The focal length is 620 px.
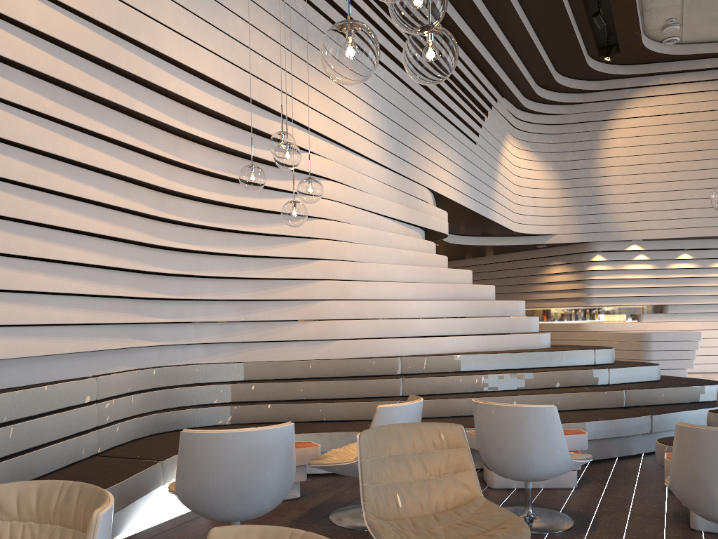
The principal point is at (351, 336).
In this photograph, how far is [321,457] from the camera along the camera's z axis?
399 cm

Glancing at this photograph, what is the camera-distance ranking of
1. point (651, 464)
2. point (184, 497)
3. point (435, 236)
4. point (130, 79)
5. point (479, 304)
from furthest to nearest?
point (435, 236) > point (479, 304) > point (651, 464) > point (130, 79) > point (184, 497)

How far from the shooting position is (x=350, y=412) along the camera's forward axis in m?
5.36

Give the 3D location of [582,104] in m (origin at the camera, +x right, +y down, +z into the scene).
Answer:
(4.51, -4.52, 12.09)

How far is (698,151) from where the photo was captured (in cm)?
1164

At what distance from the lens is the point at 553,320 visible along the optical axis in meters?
14.1

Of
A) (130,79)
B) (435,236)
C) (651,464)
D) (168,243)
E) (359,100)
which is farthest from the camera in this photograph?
(435,236)

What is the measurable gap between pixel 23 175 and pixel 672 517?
4.20 meters

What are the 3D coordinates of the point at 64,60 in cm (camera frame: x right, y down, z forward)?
(-150, -144, 322)

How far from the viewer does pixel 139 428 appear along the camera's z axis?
4.70 meters

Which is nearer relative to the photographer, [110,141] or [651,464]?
[110,141]

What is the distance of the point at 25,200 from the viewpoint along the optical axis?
320cm

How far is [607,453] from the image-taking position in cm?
537

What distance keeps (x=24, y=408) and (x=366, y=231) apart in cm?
354

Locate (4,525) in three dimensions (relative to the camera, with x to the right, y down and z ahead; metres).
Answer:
(-1.09, 0.59, 1.95)

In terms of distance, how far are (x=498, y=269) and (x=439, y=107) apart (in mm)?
6996

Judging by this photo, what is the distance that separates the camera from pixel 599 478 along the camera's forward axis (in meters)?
4.80

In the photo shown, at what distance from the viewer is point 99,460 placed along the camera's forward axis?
158 inches

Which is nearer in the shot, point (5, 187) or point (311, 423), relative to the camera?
point (5, 187)

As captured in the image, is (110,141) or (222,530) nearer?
(222,530)

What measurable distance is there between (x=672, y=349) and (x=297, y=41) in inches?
391

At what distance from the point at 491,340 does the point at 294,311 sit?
2.13 metres

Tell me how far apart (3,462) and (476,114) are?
8426 millimetres
